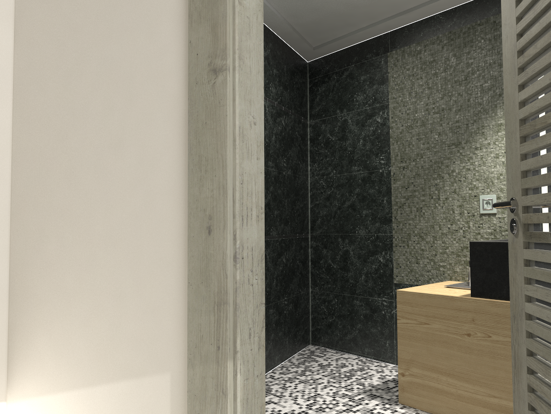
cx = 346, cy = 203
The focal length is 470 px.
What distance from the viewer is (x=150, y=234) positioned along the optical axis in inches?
55.7

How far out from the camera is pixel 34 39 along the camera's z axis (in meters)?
1.73

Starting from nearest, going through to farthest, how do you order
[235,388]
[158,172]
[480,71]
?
[235,388], [158,172], [480,71]

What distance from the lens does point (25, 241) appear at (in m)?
1.71

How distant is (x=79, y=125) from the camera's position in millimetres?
1592

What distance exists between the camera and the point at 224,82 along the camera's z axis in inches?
50.6

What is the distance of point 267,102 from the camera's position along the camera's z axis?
384cm

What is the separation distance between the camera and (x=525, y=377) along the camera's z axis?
1.75 meters

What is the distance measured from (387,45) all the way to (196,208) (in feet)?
10.2

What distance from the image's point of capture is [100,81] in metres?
1.55

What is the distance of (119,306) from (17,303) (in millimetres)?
559

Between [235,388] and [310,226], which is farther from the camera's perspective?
[310,226]

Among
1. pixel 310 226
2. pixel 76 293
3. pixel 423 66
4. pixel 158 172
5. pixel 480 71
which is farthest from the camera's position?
pixel 310 226

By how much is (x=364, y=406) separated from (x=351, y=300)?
1303mm

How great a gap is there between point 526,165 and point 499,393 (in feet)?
4.81

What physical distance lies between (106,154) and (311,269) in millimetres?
3228

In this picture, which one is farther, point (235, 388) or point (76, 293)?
point (76, 293)

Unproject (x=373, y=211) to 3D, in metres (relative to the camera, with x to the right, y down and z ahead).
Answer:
(0.24, 0.07, 4.08)

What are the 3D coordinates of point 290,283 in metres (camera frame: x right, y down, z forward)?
(-0.49, 0.71, 4.19)

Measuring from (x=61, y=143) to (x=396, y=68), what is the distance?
2857mm

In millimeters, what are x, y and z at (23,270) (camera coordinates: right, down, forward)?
(-1175, 243, 1711)

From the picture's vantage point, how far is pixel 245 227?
4.21ft

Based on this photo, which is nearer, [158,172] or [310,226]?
[158,172]
